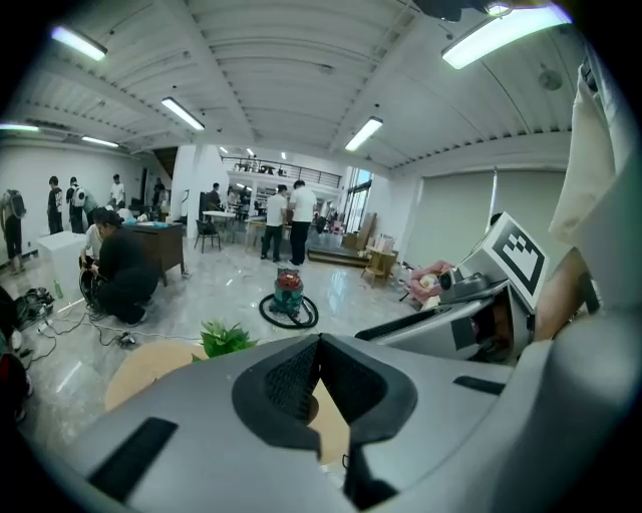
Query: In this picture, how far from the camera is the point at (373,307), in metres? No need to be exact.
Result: Roughly 2.14 m.
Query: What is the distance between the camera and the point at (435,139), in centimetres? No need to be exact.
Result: Roughly 187 cm.
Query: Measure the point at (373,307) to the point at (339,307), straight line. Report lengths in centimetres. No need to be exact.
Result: Roughly 55 cm.
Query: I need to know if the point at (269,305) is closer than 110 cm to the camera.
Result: No.
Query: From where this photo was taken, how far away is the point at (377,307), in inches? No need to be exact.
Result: Roughly 84 in.
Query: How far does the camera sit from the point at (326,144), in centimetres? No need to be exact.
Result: Roughly 317 cm.
